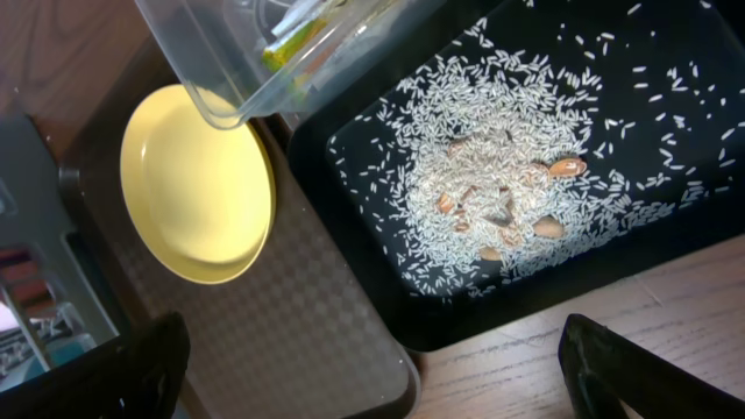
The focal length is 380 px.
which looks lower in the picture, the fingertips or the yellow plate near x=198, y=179 the fingertips
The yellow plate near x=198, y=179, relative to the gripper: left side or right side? left
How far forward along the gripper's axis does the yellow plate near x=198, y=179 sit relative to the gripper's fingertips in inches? roughly 10.6 in
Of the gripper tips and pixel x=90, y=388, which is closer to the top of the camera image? the gripper tips
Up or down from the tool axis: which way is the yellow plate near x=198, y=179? down
